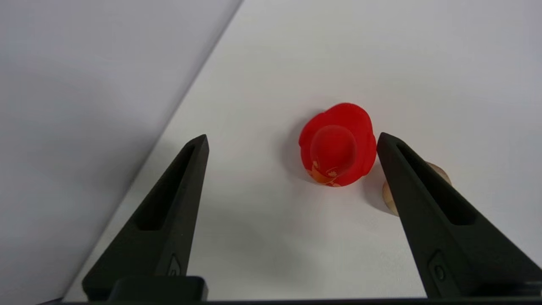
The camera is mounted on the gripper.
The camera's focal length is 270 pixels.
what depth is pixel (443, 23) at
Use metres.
0.204 metres
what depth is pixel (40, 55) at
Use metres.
0.135 metres
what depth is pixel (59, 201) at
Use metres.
0.170 metres
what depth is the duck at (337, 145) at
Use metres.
0.153 metres
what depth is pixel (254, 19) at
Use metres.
0.237 metres
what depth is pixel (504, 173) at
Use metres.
0.170 metres
